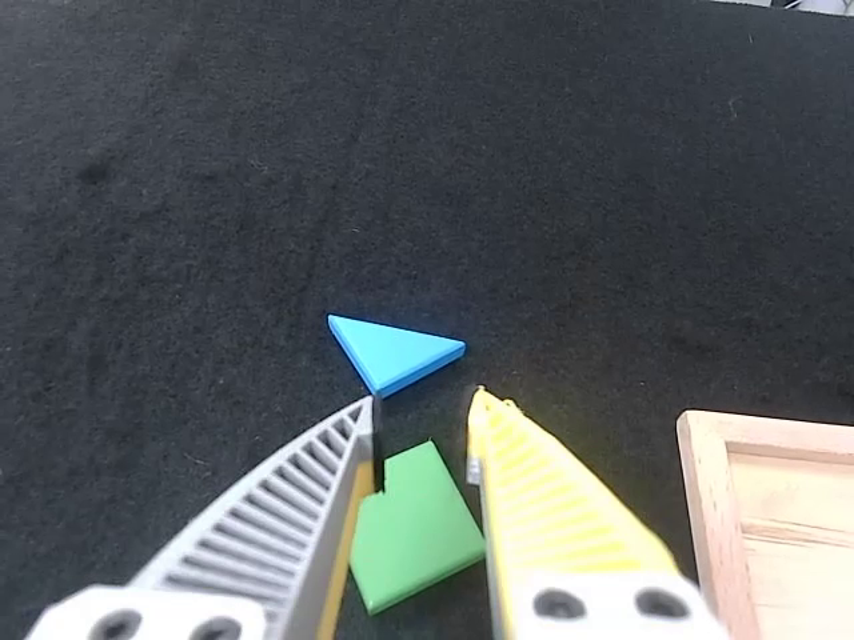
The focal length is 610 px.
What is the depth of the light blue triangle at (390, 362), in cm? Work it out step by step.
Physical size: about 2.1 cm
Opposite edges: (383, 399), (397, 327)
Size in pixels = sqrt((397 - 383)^2 + (399 - 327)^2) = 73 px
Distance from the camera = focal length * physical size / size in pixels = 610 * 2.1 / 73 = 17.5 cm
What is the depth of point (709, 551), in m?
0.143
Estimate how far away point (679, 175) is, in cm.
22.8
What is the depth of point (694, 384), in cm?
17.8
